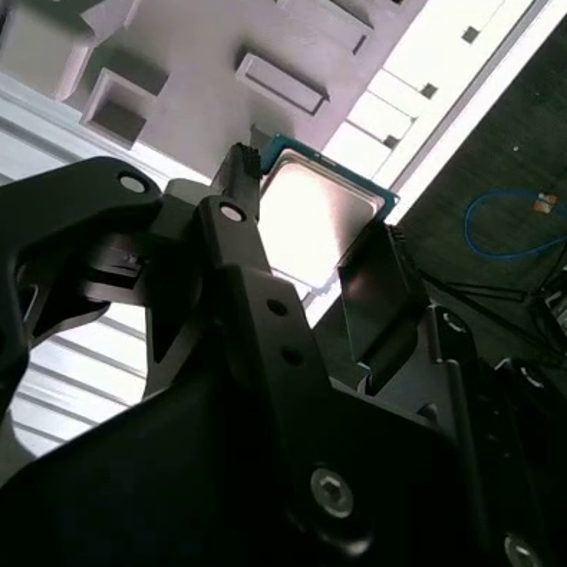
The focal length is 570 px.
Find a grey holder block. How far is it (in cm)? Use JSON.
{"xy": [257, 73], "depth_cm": 33.7}
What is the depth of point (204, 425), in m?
0.07
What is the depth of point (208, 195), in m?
0.13
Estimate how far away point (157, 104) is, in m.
0.36
